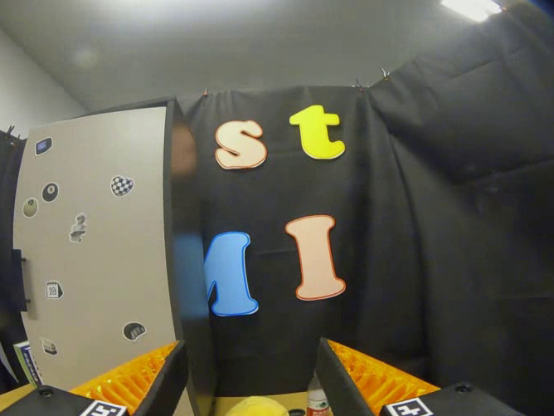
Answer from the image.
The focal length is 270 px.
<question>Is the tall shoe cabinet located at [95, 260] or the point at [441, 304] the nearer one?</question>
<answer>The tall shoe cabinet located at [95, 260].</answer>
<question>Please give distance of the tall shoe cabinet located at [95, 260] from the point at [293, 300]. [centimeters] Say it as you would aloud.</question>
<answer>Sixty-one centimetres.</answer>
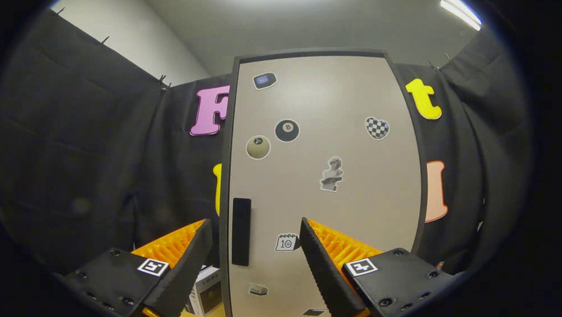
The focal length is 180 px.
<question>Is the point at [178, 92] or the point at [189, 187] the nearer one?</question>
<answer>The point at [189, 187].</answer>
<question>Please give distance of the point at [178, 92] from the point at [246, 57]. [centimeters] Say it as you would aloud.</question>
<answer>Eighty centimetres.</answer>
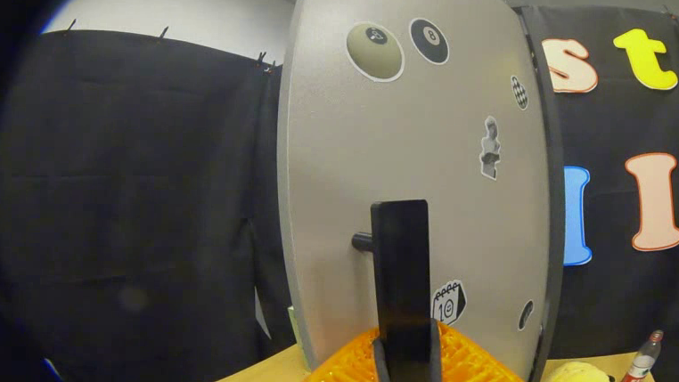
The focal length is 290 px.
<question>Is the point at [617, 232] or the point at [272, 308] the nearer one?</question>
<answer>The point at [617, 232].</answer>
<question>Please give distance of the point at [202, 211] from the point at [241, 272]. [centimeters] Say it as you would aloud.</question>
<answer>Twenty-nine centimetres.</answer>
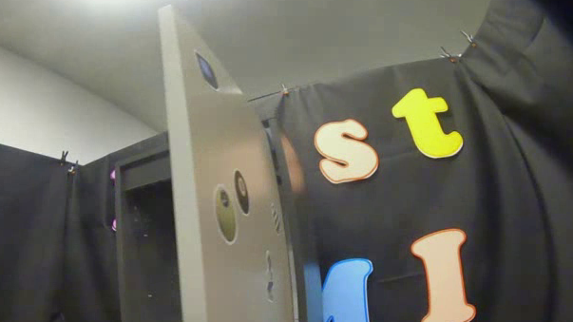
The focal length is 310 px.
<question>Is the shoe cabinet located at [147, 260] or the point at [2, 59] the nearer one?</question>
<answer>The shoe cabinet located at [147, 260].</answer>
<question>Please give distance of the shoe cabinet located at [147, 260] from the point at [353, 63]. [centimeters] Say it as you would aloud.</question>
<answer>One hundred fifty-seven centimetres.</answer>
